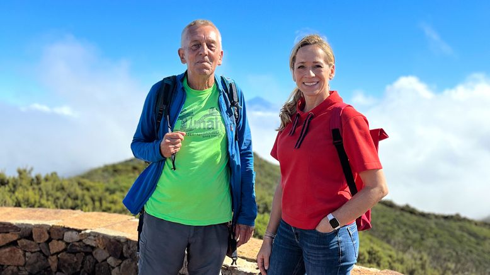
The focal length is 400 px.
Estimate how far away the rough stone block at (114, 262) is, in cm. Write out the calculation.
Opposite edges: (106, 259), (119, 264)
Actual size ≈ 13.8 cm
Size in pixels = √((119 − 106)² + (264 − 259)²) = 14 px
Distance from the camera = focal length × actual size / size in pixels = 400 × 13.8 / 14 = 394.3 cm
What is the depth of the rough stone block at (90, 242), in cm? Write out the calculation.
Opposite edges: (82, 241), (96, 241)
Actual size ≈ 14.0 cm
Size in pixels = 96 − 82 = 14 px
Distance from the camera = focal length × actual size / size in pixels = 400 × 14.0 / 14 = 400.0 cm
